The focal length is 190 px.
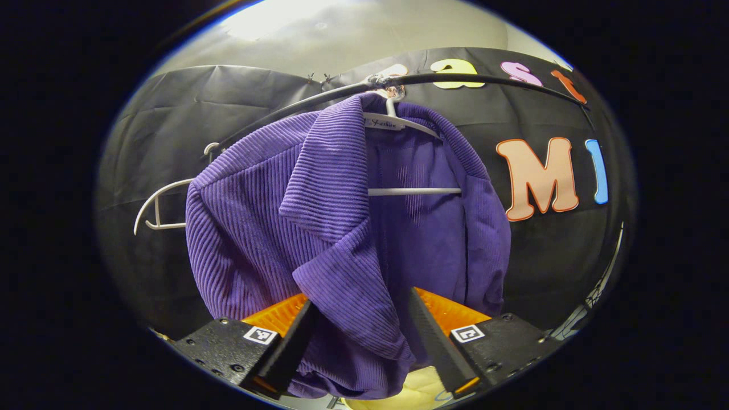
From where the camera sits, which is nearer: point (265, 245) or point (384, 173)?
point (265, 245)

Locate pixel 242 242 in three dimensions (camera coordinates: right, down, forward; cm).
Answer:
(-7.7, 2.6, 9.4)

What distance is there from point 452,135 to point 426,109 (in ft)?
0.156

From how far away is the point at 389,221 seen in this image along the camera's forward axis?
202mm

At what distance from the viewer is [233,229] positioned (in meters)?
0.092

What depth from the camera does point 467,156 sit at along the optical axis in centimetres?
17.3

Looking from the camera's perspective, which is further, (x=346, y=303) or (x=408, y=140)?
(x=408, y=140)

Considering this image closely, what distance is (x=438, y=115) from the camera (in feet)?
0.566

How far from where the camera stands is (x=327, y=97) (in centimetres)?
20.2

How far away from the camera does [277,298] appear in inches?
3.96

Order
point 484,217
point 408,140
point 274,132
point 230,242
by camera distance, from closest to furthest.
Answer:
point 230,242 → point 274,132 → point 484,217 → point 408,140

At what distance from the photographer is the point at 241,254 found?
0.095 m

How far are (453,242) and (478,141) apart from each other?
0.447 meters

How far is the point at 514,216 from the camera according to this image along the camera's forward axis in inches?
16.34

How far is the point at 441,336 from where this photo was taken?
0.205 feet

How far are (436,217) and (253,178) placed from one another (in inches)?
7.77

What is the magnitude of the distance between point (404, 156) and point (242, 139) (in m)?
0.167

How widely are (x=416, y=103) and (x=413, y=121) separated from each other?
1.691 ft

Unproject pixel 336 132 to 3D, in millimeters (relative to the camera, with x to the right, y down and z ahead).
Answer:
(-20, -60, 119)

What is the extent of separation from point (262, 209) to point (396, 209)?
141mm

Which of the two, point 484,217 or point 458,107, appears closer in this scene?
point 484,217

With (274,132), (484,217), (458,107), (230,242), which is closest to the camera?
(230,242)

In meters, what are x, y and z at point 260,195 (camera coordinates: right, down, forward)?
(-0.070, -0.009, 0.109)
